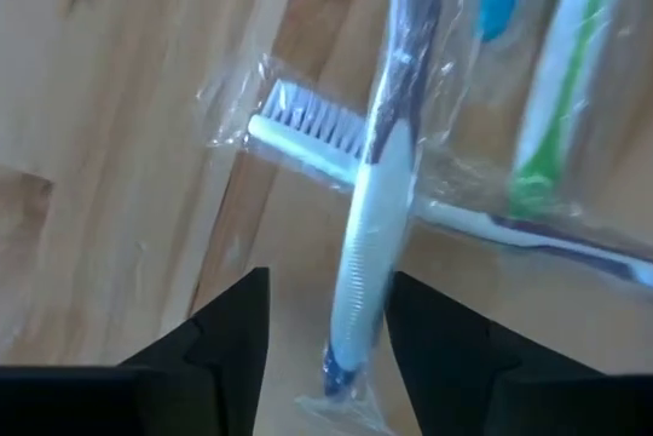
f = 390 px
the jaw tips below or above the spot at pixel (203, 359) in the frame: above
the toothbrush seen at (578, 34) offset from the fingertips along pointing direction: 1.6 cm
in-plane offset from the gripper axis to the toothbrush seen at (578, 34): 6.6 cm right, 6.7 cm up
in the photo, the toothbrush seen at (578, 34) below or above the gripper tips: above
